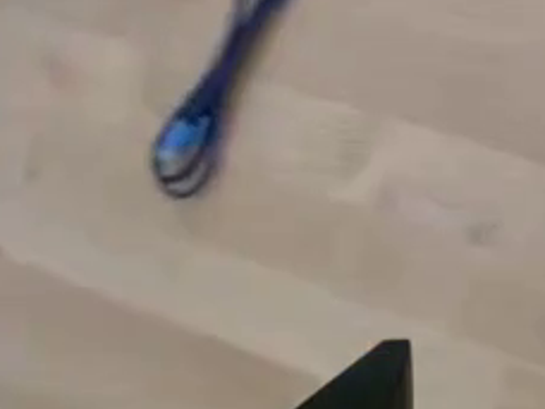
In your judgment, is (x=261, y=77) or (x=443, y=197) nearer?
(x=443, y=197)

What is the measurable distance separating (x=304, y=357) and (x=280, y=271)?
0.154ft

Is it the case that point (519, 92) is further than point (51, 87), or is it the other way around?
point (51, 87)

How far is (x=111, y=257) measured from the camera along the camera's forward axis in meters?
0.46

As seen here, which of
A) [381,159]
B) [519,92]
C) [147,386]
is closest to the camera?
[519,92]

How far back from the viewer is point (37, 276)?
0.49 metres

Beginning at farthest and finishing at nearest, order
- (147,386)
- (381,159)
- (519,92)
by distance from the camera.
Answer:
(147,386), (381,159), (519,92)

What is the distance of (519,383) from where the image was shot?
35.6 centimetres

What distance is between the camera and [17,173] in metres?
0.49

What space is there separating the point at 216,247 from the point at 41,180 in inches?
4.64

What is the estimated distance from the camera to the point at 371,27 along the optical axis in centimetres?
38.2

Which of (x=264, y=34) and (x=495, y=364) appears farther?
(x=264, y=34)

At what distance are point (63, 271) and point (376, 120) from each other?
0.688 feet

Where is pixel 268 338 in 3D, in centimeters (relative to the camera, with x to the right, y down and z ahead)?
(0.0, 7.1, 42.0)

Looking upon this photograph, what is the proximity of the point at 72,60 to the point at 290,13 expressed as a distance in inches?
5.33

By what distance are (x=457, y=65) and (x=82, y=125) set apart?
218mm

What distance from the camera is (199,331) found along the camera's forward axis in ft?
1.44

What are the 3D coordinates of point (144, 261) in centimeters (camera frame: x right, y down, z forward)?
(-6.7, 3.2, 45.4)

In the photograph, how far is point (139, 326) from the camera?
458 millimetres

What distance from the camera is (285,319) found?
0.41 m

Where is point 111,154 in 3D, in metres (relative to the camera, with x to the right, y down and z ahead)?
(-0.085, -0.027, 0.460)

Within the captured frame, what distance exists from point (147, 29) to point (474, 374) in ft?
0.83

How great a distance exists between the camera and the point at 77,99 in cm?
46.8
